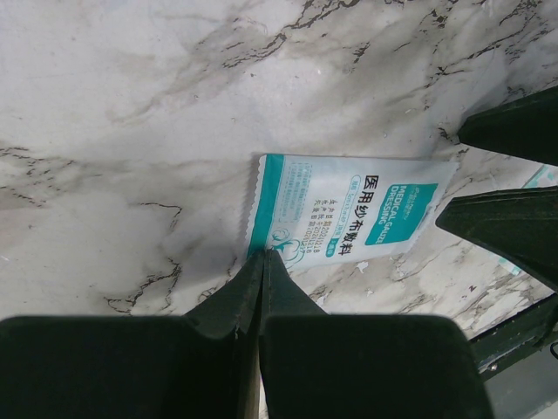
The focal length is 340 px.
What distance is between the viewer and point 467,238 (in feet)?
0.440

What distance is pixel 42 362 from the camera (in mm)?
31

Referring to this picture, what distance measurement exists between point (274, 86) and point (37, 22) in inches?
2.53

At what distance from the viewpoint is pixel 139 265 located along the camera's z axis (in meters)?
0.130

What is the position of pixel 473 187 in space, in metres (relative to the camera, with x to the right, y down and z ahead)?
(0.108, -0.015, 0.190)

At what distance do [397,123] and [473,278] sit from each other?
173 mm

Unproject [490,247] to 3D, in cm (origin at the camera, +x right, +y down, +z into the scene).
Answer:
(8.1, 1.3, 13.2)

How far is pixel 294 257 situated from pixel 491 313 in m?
0.256

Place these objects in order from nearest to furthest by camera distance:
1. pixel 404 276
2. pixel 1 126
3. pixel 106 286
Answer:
pixel 1 126
pixel 106 286
pixel 404 276

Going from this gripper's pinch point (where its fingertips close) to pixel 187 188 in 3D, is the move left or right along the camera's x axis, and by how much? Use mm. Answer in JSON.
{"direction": "left", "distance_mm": 27}

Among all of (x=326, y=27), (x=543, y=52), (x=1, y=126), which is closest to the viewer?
(x=1, y=126)

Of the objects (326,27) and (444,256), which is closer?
(326,27)

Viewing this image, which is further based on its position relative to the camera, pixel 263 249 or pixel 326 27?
pixel 263 249

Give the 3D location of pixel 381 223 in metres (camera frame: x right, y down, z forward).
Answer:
(0.049, 0.005, 0.168)

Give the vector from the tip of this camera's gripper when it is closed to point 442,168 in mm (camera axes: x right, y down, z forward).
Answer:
(86, -42, 20)

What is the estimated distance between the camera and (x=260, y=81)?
110 mm

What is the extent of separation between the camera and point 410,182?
163 millimetres

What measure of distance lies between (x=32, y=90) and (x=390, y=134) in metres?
0.124

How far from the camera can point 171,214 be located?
0.404 ft

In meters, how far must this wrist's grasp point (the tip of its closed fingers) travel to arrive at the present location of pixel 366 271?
0.072

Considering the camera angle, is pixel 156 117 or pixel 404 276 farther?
pixel 404 276

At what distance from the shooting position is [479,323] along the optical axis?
0.316 metres

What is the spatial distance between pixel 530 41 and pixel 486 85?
25mm

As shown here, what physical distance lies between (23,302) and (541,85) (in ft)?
0.799

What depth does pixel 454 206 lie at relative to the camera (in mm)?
130

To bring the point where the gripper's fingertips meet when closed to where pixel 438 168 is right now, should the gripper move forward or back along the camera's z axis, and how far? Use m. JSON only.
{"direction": "forward", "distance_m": 0.019}

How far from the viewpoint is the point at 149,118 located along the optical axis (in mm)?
102
